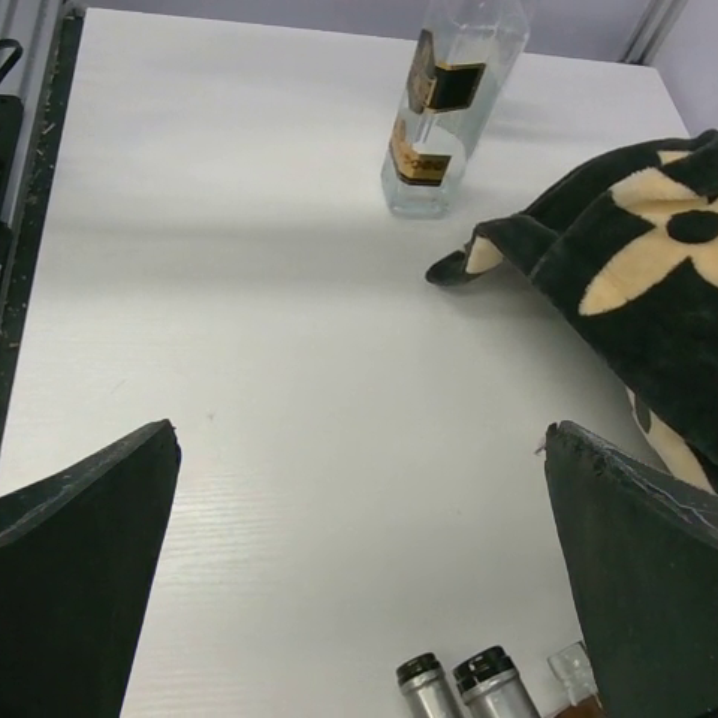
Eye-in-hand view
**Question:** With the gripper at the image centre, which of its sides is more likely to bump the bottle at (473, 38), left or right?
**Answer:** Right.

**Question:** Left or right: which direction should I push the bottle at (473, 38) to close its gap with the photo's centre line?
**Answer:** Left.

